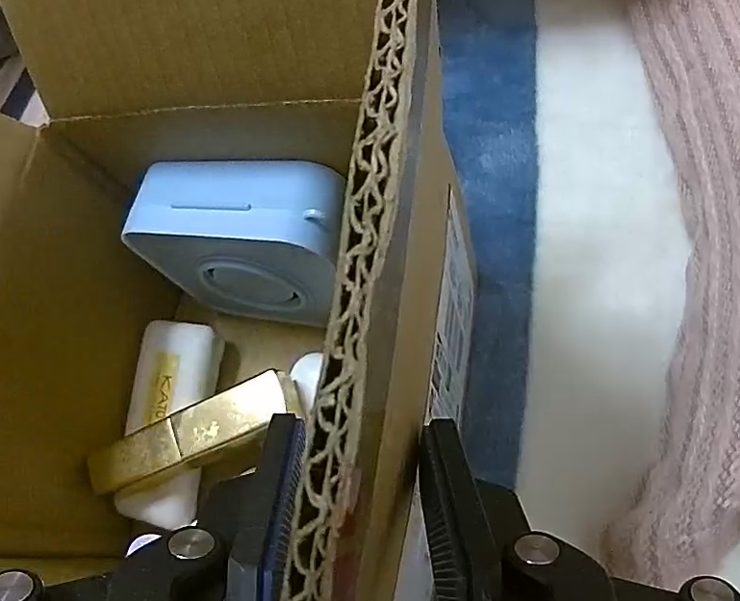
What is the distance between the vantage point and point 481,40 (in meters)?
0.276

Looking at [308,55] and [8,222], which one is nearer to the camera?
[308,55]

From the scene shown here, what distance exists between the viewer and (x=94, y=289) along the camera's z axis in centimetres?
21.3

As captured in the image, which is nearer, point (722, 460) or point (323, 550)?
point (323, 550)

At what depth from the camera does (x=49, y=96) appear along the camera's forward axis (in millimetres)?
169

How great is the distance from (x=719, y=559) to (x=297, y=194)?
0.175 m

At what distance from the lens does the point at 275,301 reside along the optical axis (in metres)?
0.218

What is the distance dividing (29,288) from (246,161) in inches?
3.50

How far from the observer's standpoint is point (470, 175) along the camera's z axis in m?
0.247

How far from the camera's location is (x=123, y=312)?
23.0 cm

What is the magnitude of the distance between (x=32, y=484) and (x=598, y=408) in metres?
0.206

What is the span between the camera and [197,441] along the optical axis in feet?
0.664

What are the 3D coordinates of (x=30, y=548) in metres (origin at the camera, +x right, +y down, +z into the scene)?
(-0.122, 0.091, 0.176)

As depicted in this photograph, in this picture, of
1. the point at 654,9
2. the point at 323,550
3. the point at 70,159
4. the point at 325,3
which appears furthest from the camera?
the point at 654,9

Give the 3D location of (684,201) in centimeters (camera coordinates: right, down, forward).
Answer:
(12.2, -3.7, 20.5)

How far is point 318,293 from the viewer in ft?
0.660

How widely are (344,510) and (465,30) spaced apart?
0.278 metres

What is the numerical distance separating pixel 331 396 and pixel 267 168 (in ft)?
0.422

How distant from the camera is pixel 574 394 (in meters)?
0.204

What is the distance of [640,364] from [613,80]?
0.438 ft

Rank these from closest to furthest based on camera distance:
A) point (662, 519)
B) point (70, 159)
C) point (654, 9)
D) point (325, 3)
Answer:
1. point (325, 3)
2. point (662, 519)
3. point (70, 159)
4. point (654, 9)

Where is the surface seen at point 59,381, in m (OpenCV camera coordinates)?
(-0.115, 0.031, 0.197)
